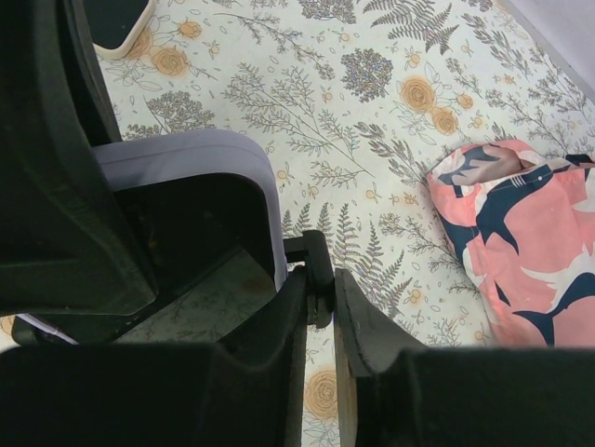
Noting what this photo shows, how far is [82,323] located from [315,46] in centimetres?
36.0

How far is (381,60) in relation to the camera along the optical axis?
0.423m

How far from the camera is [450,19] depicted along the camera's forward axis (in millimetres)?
451

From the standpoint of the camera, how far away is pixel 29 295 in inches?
3.55

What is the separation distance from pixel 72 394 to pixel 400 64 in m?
0.454

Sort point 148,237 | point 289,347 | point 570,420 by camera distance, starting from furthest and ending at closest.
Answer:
point 148,237 > point 289,347 > point 570,420

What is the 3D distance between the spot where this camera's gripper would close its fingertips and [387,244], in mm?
250

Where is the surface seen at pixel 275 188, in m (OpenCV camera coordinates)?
(-0.005, -0.008, 0.093)

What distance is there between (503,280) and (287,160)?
22.9 cm

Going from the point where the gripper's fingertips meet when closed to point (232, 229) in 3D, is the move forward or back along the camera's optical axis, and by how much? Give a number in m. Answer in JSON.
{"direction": "back", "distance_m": 0.041}

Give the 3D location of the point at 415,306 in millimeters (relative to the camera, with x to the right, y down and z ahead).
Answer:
(114, 80, 380)

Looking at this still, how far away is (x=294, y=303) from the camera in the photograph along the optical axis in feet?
0.348

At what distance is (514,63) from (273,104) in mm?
296

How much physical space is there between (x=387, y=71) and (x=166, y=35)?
22.1 cm

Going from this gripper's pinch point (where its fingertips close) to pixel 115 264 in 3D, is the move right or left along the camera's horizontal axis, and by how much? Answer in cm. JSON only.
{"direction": "left", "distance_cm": 4.9}

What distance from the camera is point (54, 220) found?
0.071 m

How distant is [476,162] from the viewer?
1.367 ft

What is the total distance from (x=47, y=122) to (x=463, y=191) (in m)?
0.361

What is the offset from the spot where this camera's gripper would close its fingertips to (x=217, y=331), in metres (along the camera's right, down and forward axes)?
(-0.040, 0.022, 0.008)

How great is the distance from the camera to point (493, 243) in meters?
0.365

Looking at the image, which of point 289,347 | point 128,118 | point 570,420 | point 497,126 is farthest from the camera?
point 497,126

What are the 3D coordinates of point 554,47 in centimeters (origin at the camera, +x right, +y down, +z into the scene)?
(31.8, -21.8, 47.5)

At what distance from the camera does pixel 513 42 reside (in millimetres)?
464

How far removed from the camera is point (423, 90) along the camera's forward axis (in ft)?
1.400

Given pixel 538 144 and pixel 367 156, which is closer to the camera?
pixel 367 156

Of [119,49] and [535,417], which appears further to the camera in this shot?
[119,49]

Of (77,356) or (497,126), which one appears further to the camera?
(497,126)
